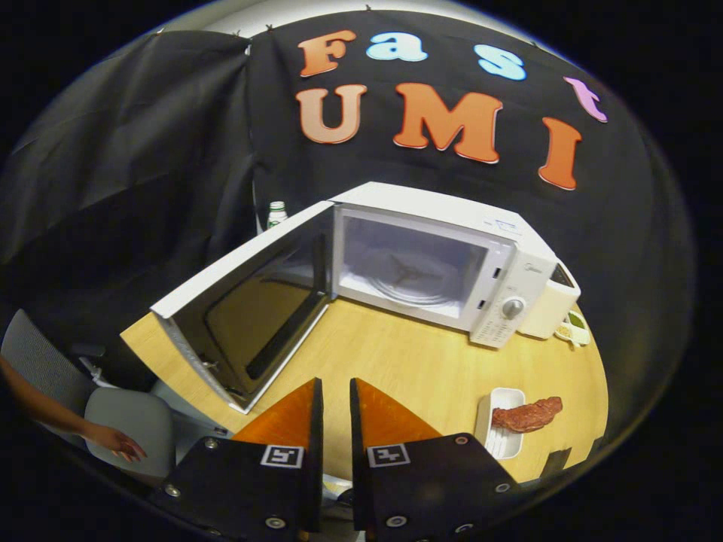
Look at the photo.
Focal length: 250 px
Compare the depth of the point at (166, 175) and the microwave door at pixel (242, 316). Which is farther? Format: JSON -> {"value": "point at (166, 175)"}
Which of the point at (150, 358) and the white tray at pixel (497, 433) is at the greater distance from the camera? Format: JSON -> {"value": "point at (150, 358)"}
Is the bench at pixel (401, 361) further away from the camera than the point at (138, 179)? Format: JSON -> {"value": false}
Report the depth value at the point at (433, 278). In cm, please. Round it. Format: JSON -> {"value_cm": 58}
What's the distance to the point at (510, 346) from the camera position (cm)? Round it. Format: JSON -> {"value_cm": 44}
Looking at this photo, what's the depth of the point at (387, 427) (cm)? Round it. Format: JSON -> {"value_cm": 8}
